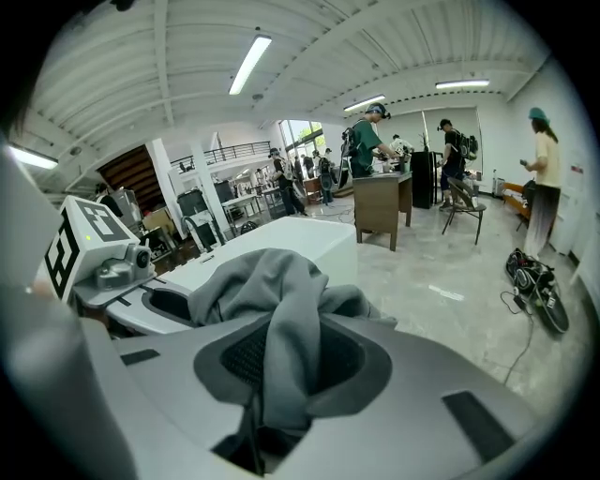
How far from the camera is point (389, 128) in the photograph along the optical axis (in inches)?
129.73

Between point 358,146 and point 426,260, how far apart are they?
1.370 m

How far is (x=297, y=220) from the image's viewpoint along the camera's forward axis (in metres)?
1.059

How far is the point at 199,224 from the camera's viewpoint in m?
2.213

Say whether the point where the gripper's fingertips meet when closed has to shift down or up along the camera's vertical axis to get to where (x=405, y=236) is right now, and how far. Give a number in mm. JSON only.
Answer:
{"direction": "up", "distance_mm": 122}

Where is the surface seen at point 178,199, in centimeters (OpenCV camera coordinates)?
(-247.7, -91.0, 239.2)

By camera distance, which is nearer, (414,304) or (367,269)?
(414,304)

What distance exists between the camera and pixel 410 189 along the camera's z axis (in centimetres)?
143.4

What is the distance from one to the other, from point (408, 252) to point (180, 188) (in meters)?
4.892

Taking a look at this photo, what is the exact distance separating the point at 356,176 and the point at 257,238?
4.430 feet

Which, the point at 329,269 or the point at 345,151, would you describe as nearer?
the point at 329,269

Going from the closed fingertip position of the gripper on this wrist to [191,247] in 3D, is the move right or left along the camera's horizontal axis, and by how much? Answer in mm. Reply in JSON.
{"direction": "left", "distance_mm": 2114}

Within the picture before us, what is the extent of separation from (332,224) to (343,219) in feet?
5.893

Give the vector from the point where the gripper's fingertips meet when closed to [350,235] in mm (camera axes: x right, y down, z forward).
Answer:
(257, -84, 527)

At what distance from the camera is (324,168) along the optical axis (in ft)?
11.664

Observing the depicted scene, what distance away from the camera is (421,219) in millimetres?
1703

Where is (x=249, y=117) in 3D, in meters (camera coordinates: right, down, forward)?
(-1.101, -2.947, 2.599)

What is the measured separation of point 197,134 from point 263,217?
2357 millimetres

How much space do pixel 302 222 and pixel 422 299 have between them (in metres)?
1.011

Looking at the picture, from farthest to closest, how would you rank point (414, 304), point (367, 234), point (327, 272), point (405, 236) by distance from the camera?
point (367, 234), point (405, 236), point (414, 304), point (327, 272)

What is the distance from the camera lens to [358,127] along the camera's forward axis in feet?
4.140

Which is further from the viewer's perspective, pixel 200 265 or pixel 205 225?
pixel 205 225

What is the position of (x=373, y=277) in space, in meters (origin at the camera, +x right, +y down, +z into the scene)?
(0.636, 0.286, 1.067)

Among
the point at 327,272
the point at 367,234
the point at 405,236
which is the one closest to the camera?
the point at 327,272

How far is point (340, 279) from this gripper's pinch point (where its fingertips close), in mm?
619

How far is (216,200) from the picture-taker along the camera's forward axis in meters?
2.616

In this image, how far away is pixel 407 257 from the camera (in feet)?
3.736
